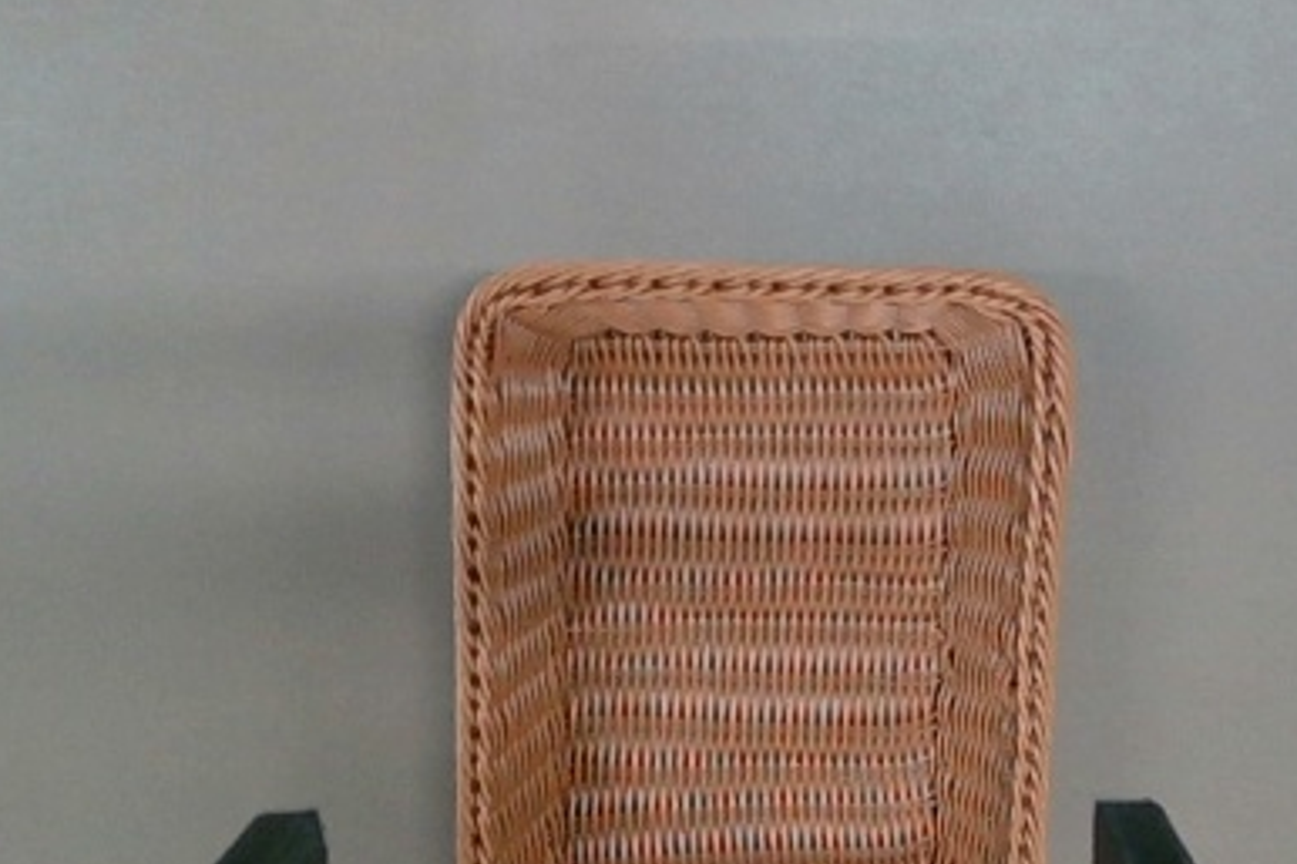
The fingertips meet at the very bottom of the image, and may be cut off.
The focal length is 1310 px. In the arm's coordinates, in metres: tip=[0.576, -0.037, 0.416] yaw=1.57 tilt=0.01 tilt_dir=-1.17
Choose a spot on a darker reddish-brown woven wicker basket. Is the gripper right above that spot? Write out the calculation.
Darker reddish-brown woven wicker basket: pixel (761, 657)
Where the gripper would land: (774, 379)
Offset right in the picture: about -0.009 m
Offset up in the picture: about -0.126 m
Picture right, in the arm's axes = (cos(yaw), sin(yaw)) = (cos(1.57), sin(1.57)) = (0.001, 1.000)
Picture up, in the arm's axes = (-sin(yaw), cos(yaw)) = (-1.000, 0.001)
Move = offset right * picture right + offset up * picture up = -0.009 * (0.001, 1.000) + (-0.126) * (-1.000, 0.001) = (0.126, -0.009) m
Goal = tip + move = (0.576, -0.037) + (0.126, -0.009) = (0.702, -0.046) m
Distance to move = sqrt(0.126^2 + (-0.009)^2) = 0.126 m
Lined up (within 0.02 m)? 0.126 >= 0.02, so no
